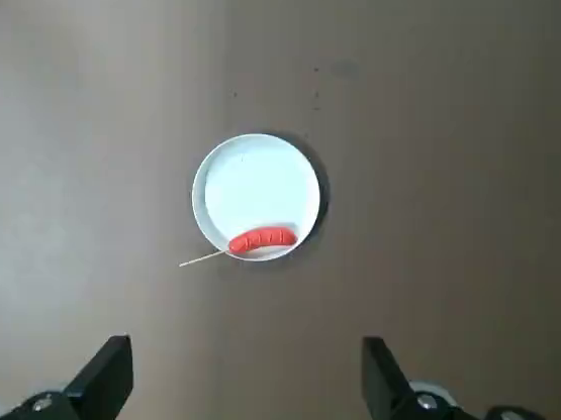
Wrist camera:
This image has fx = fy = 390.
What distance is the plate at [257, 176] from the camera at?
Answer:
22.6 inches.
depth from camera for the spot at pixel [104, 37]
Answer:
Maybe 21.6 inches.
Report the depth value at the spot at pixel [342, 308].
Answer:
23.8 inches.
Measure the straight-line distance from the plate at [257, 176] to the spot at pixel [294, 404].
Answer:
approx 14.4 inches
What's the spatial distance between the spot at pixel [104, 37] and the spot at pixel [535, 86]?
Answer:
Around 24.6 inches.
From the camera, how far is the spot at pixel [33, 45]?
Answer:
21.6 inches, roughly.
